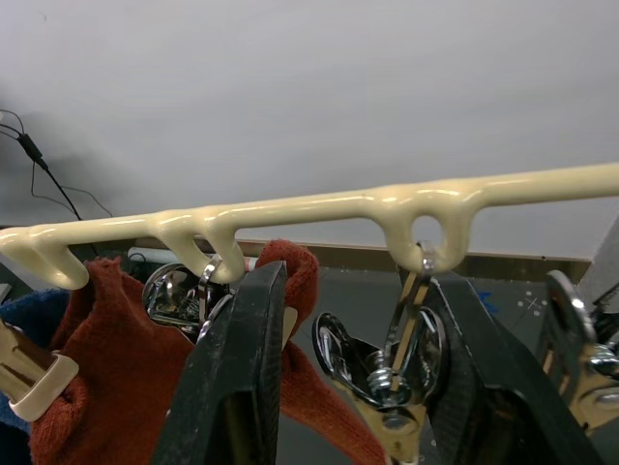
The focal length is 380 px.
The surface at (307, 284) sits 12 cm from the camera.
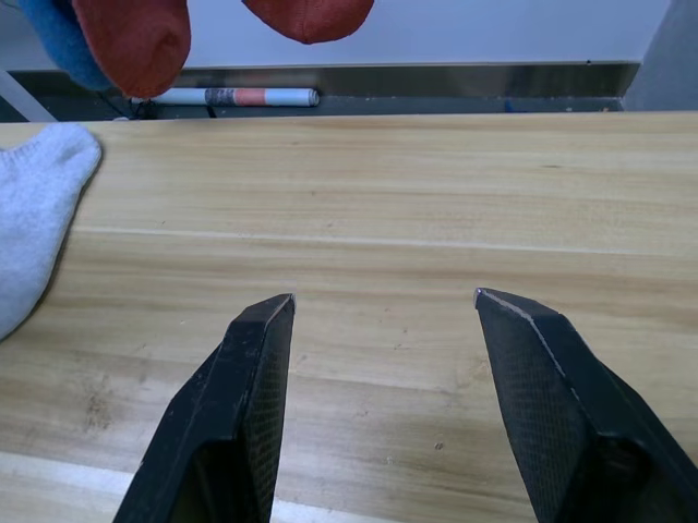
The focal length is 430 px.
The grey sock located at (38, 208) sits 31 cm from the camera.
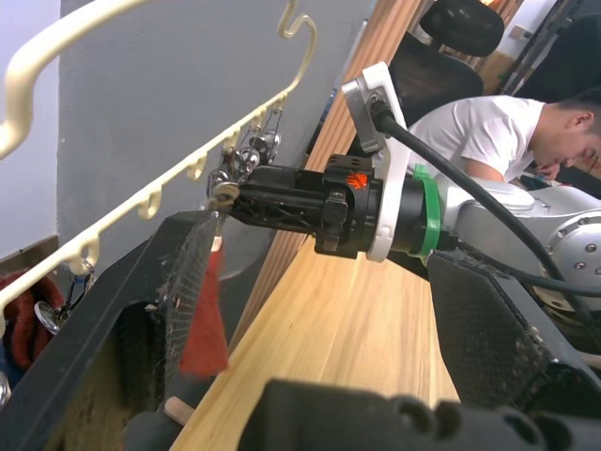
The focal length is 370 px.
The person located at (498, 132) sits 94 cm from the camera.
